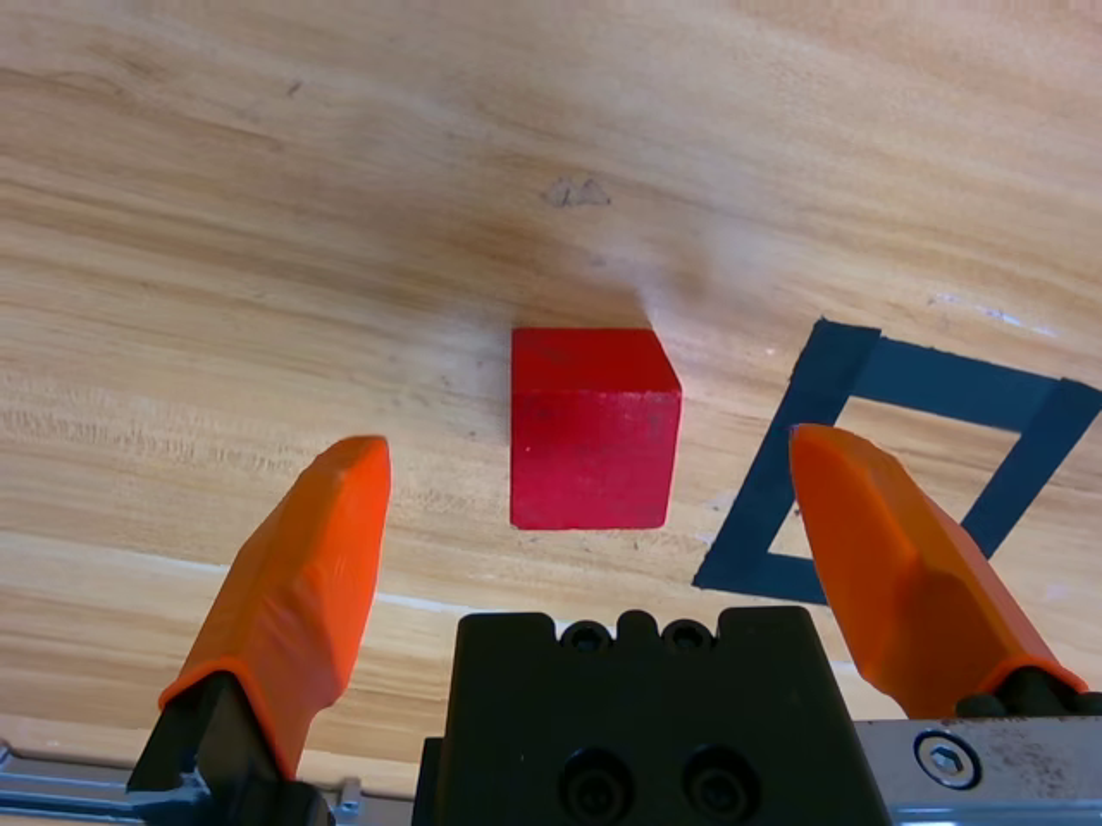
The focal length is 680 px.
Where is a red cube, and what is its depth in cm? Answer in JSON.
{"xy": [594, 429], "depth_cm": 16.0}
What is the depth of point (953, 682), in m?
0.092
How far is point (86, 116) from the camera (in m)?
0.159
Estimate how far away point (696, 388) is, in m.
0.201
